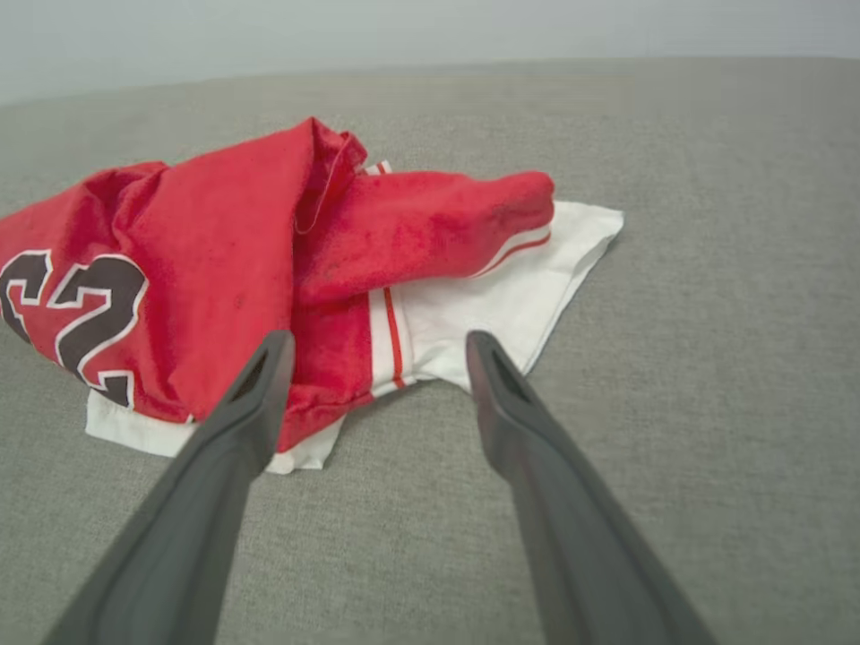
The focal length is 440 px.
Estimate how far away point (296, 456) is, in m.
0.190
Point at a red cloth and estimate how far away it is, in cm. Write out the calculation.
Pixel: (144, 271)
Endpoints: (37, 350), (548, 222)
Apparent size = sqrt((548 - 37)^2 + (350 - 222)^2) = 527 px
Real size: about 23.7 cm
Depth = focal length * real size / apparent size = 440 * 23.7 / 527 = 19.8 cm
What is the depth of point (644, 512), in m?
0.164
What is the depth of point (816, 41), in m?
0.434
